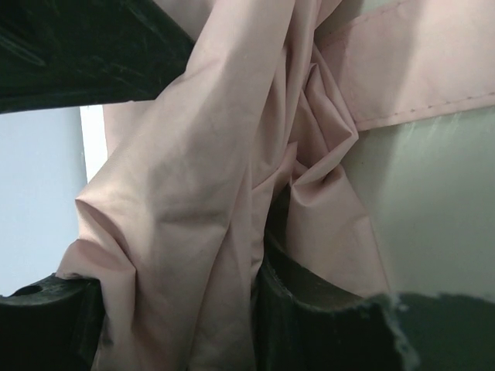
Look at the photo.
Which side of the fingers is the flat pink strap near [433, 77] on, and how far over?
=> 57mm to the right
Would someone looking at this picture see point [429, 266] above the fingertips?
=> no
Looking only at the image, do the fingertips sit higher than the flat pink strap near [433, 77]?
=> no
